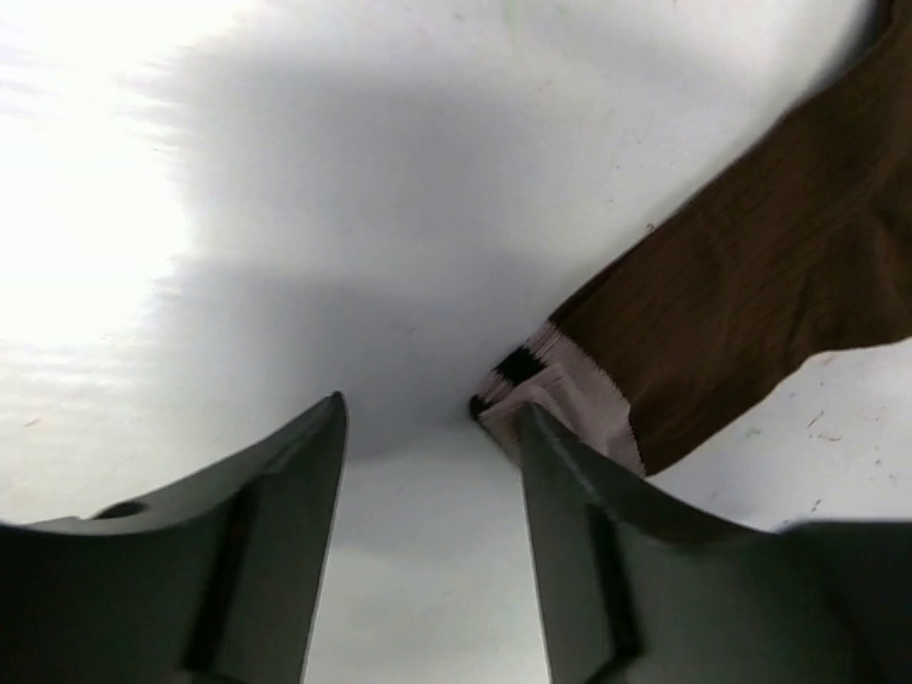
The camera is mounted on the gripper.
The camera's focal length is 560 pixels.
Looking down the gripper's axis, the fingertips are behind the brown sock near (x=780, y=267) by 0.052 m.
The left-right offset of the brown sock near (x=780, y=267) with respect to the end effector is 0.109 m right.
